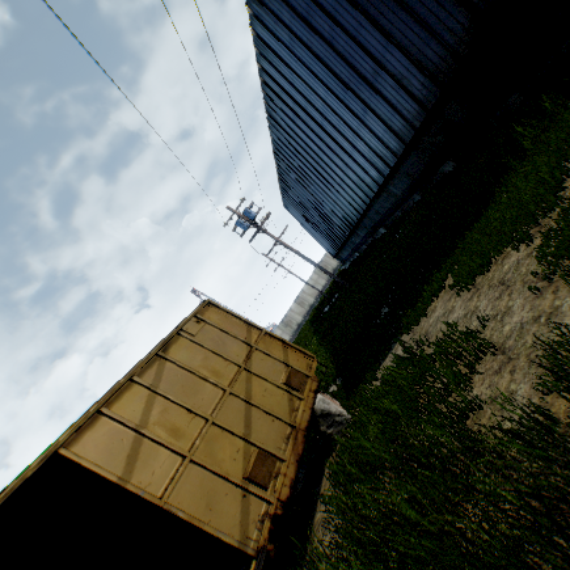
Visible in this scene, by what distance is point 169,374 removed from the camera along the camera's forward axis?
838 cm

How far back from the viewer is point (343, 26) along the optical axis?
13043 mm

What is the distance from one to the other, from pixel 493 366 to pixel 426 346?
2605mm

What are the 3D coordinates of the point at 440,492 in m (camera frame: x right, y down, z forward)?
(1.40, 1.82, 3.84)

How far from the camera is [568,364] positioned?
3.26 meters

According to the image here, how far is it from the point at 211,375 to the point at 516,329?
5.94 m

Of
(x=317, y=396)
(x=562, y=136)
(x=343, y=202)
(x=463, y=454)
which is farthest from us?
(x=343, y=202)

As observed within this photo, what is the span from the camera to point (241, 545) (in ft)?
20.4

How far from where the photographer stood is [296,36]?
16138mm

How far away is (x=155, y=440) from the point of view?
23.1ft

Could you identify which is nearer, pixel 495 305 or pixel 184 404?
pixel 495 305

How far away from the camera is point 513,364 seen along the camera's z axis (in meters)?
4.39

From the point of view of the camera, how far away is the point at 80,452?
6.45m

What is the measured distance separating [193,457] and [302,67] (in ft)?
55.3

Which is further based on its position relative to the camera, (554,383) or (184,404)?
(184,404)

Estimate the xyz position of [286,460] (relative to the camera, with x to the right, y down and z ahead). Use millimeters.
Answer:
(74, 3005, 7738)

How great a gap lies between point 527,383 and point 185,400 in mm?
5831

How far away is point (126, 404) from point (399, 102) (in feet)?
41.0

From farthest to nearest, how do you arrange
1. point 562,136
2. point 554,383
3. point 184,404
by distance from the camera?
point 184,404 > point 562,136 > point 554,383

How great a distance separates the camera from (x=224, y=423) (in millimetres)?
7852

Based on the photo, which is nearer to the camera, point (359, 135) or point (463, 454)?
point (463, 454)

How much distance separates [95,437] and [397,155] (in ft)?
49.4

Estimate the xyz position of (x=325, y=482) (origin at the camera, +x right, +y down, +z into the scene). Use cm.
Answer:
(84, 377, 856)
